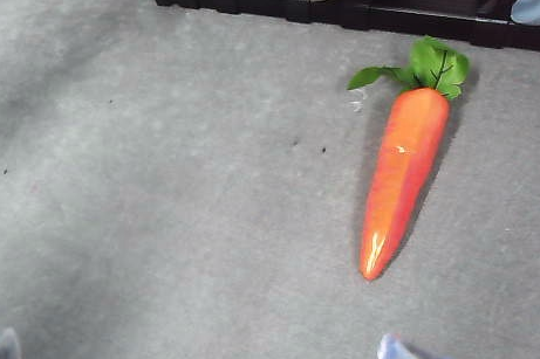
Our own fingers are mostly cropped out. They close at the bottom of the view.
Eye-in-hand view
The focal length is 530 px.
Looking at this photo, what's the depth of the carrot?
A: 1.299 m B: 0.384 m C: 0.706 m
B: 0.384 m
From the wrist cam's point of view, where is the carrot relative to the gripper's aim, horizontally and vertically?
A: left: 0.168 m / down: 0.051 m B: left: 0.168 m / up: 0.051 m C: right: 0.168 m / down: 0.051 m D: right: 0.168 m / up: 0.051 m
D: right: 0.168 m / up: 0.051 m
